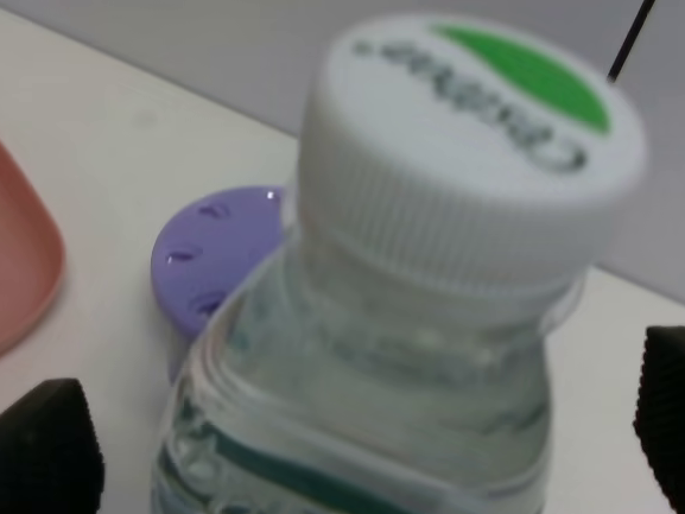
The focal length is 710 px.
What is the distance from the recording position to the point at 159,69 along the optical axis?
0.409 meters

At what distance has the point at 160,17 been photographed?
1.270ft

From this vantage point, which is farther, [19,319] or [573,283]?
[573,283]

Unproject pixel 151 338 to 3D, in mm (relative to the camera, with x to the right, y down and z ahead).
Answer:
(-72, 31, 270)

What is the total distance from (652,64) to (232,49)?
0.676 feet

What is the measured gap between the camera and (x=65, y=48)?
0.418 meters

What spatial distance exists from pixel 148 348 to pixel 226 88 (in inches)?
7.22

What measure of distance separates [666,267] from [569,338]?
6.8 centimetres

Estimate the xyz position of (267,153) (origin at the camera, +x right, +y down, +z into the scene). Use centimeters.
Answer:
(-3.9, -5.5, 37.7)

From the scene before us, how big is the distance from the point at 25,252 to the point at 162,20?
16.3 centimetres

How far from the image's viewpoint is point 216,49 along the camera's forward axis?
0.385m

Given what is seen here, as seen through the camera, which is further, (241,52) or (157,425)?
(241,52)

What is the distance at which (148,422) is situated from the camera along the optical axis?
0.243m

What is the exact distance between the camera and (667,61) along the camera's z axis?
0.938 feet

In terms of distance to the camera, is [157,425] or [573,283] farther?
[573,283]

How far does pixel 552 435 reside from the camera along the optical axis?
270 millimetres

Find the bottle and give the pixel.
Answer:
(430, 327)

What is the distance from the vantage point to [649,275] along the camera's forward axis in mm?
347
